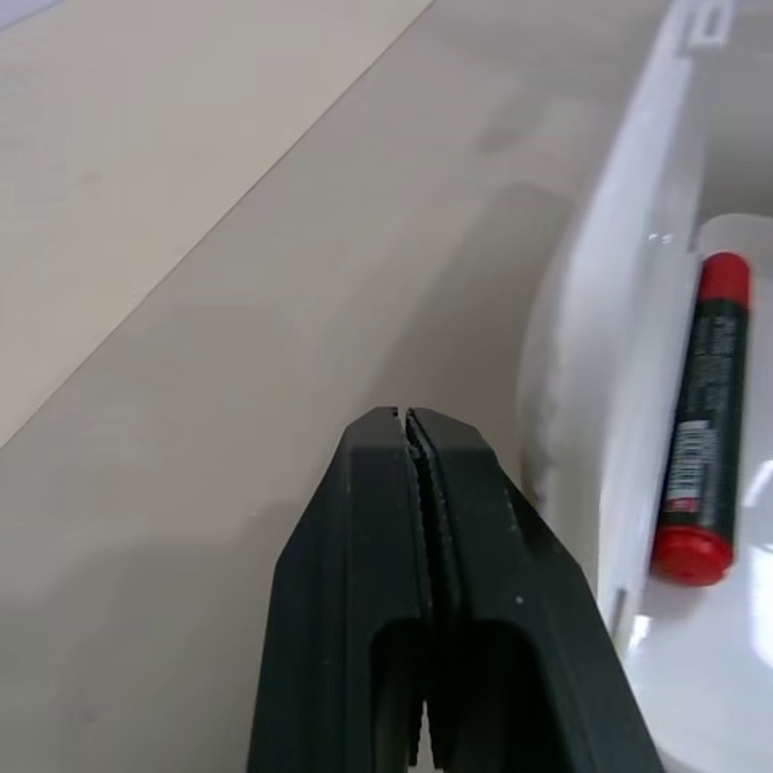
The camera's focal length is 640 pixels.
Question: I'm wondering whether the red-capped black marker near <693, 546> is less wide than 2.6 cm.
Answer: yes

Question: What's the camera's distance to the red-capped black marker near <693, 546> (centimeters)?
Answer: around 13.2 cm

